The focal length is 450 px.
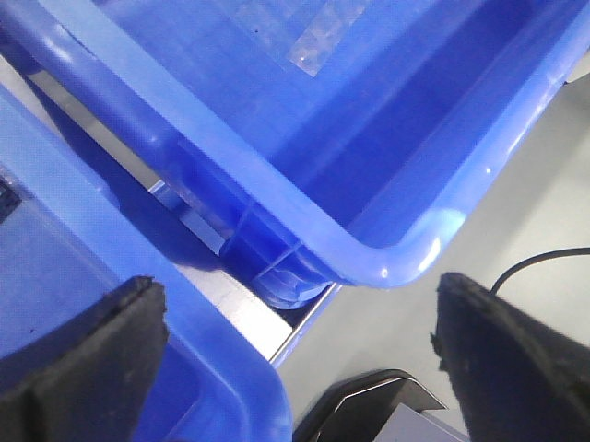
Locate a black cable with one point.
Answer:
(542, 257)

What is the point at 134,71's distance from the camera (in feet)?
0.597

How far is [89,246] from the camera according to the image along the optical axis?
0.159 meters

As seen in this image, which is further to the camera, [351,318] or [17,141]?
[351,318]

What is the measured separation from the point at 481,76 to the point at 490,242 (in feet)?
3.174

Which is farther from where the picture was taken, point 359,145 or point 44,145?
point 359,145

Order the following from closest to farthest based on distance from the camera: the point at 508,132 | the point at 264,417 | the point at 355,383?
the point at 264,417
the point at 508,132
the point at 355,383

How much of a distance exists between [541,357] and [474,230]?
1323 millimetres

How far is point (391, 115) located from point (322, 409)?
2.886 ft

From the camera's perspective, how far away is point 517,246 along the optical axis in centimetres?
131.3

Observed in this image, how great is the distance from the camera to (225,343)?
15.9 cm

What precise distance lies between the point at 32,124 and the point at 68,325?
10.9cm

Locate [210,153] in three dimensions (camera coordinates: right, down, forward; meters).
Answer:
(-0.034, -0.020, 0.183)

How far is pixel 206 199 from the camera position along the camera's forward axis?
9.92 inches

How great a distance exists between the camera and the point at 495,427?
0.288 ft

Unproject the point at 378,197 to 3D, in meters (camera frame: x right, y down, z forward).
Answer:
(0.068, -0.004, 0.374)

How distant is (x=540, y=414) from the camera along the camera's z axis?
0.236 ft

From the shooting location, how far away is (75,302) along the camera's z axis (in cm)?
30.2
